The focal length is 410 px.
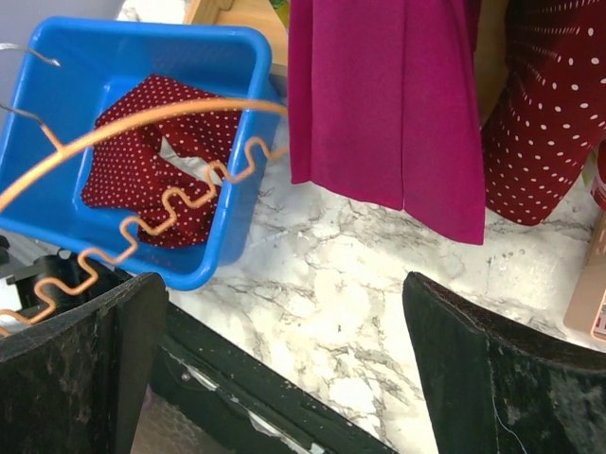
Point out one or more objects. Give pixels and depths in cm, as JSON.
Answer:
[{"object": "magenta garment", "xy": [385, 104], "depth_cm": 22.4}]

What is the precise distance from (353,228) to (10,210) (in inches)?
19.17

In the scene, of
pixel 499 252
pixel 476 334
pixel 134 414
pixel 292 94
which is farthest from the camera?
pixel 499 252

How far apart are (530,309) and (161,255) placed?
45.7cm

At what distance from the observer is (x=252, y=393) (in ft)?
1.793

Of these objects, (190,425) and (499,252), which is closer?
(499,252)

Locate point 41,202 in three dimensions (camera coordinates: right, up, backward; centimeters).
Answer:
(-40.4, 3.7, -62.2)

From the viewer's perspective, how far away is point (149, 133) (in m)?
0.508

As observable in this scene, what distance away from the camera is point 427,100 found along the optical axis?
21.4 centimetres

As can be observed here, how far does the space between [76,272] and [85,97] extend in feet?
0.982

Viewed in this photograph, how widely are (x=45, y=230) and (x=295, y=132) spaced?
430mm

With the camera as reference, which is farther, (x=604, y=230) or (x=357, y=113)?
(x=604, y=230)

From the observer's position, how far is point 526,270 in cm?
46.1

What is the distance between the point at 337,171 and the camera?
297 millimetres

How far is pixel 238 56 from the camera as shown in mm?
506

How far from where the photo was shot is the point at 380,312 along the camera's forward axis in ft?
1.660

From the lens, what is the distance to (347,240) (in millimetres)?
530

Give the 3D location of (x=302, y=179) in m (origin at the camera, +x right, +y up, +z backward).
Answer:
(0.000, 0.038, -0.328)
